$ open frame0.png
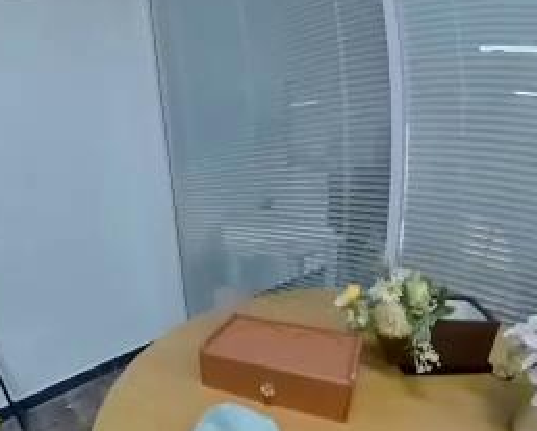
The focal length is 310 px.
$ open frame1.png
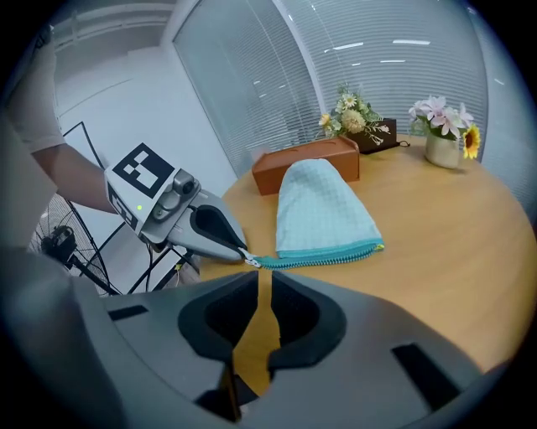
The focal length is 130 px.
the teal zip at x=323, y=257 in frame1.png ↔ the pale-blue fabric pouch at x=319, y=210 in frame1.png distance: 0.07 meters.
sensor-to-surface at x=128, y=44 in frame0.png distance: 1.71 meters.
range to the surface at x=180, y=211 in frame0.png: 1.68 meters.
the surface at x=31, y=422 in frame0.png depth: 1.11 meters.
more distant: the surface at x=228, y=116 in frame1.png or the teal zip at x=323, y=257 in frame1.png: The surface at x=228, y=116 in frame1.png.
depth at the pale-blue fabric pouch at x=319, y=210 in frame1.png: 0.19 meters.
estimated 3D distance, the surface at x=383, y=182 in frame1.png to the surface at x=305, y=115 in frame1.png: 0.78 meters.
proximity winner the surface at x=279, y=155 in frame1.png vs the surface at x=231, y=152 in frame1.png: The surface at x=279, y=155 in frame1.png.
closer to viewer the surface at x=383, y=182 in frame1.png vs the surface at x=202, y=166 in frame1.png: The surface at x=383, y=182 in frame1.png.
